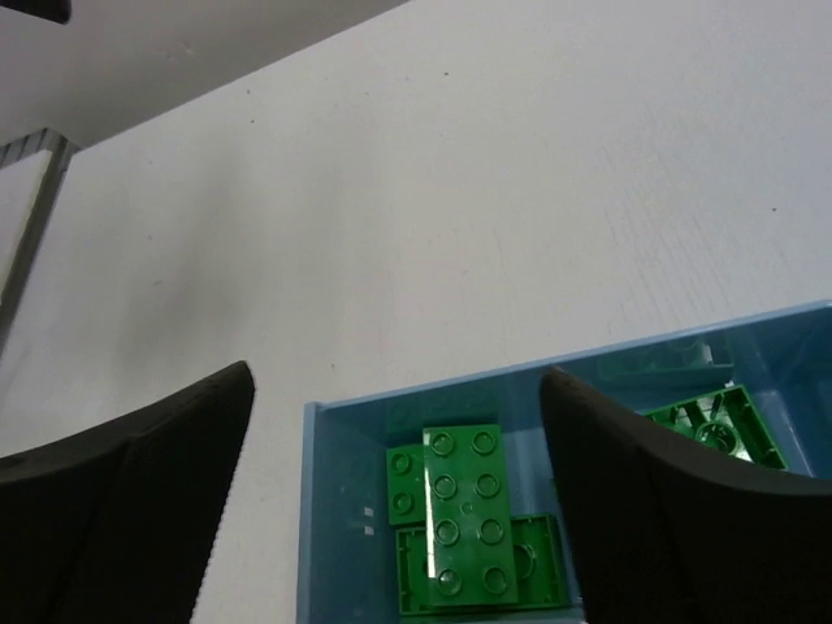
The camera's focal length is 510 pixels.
If the arm picks up the green lego located at (472,571) and sets it down on the green brick located at (723,421), is its sideways motion in the image leftward?
Options: no | yes
Answer: no
After a top-bottom mirror of this image, would the green brick located at (723,421) sit in the right or left half?
Options: left | right
Answer: right
